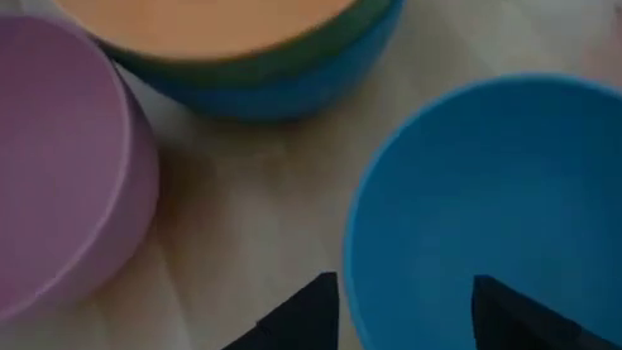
Nearer to the end effector: the deeper pink bowl seen at <57, 172> or the green bowl seen at <248, 71>? Reply in plain English. Answer: For the green bowl seen at <248, 71> versus the deeper pink bowl seen at <57, 172>, the item nearer the tool tip is the green bowl.
